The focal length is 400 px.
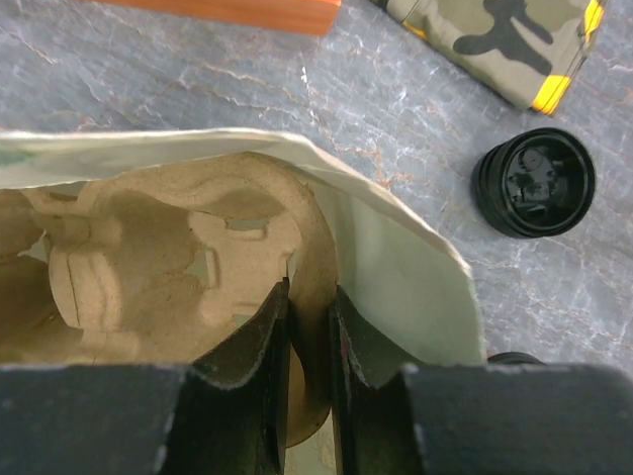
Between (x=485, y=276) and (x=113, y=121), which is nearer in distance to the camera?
(x=113, y=121)

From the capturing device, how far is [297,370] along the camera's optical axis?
132mm

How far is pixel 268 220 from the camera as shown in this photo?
0.159 m

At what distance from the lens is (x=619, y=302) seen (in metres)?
0.404

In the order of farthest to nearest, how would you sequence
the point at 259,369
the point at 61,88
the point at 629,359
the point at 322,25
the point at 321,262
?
the point at 629,359, the point at 322,25, the point at 61,88, the point at 321,262, the point at 259,369

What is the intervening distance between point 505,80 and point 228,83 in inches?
9.63

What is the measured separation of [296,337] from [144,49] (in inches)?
11.16

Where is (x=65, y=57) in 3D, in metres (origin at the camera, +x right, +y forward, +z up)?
(-0.188, 0.291, 0.135)

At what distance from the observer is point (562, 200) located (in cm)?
33.9

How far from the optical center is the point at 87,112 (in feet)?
0.960

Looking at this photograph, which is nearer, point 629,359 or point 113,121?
point 113,121

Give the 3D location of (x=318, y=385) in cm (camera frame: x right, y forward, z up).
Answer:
(0.0, 12.7, -4.8)

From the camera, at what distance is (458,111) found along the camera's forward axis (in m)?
0.370

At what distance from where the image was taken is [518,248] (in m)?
0.378

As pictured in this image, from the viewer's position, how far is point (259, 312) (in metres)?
0.112

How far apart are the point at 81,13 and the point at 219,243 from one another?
0.833 ft

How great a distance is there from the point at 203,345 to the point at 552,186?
319 mm

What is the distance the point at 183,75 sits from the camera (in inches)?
12.25

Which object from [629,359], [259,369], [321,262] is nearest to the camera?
[259,369]

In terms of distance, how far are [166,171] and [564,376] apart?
0.399ft

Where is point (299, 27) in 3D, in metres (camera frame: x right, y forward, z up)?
(-0.014, 0.328, 0.175)

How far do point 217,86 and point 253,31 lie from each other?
5.7 centimetres

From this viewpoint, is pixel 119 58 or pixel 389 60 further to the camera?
pixel 389 60
